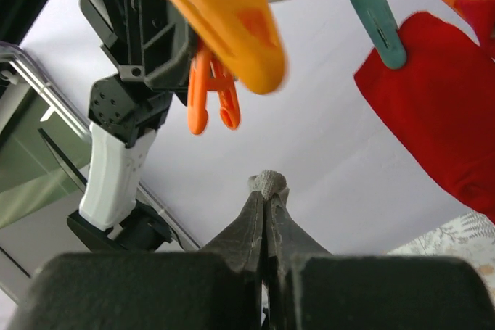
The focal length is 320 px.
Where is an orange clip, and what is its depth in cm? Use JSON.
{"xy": [206, 77], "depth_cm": 15.1}
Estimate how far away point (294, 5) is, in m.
0.60
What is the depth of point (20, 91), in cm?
269.7
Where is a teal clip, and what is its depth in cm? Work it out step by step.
Location: (392, 59)
Edges: (367, 30), (393, 17)
Apparent size = sqrt((393 - 367)^2 + (30 - 17)^2) = 29 px
Real size ≈ 1.6 cm
Distance = focal length * real size / apparent size = 320 * 1.6 / 29 = 17.7 cm
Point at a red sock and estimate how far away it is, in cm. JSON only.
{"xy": [447, 103], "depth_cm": 19.5}
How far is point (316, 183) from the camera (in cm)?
71.2
